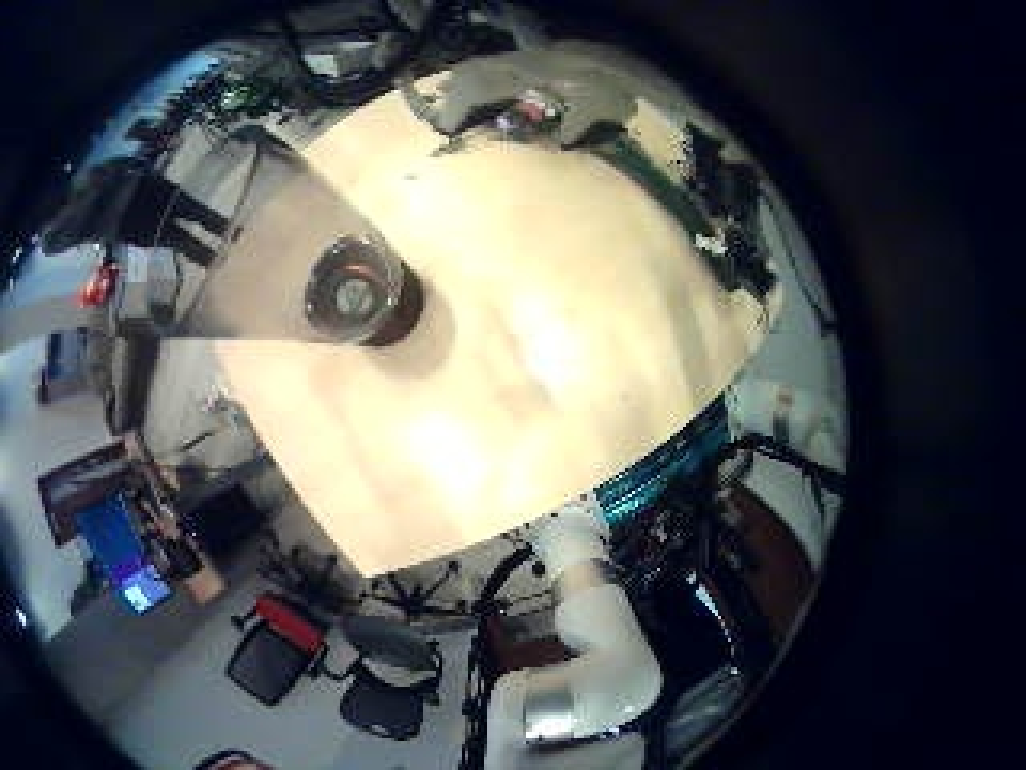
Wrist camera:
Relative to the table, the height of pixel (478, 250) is 0.0 inches.
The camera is 12.0 inches above the table.
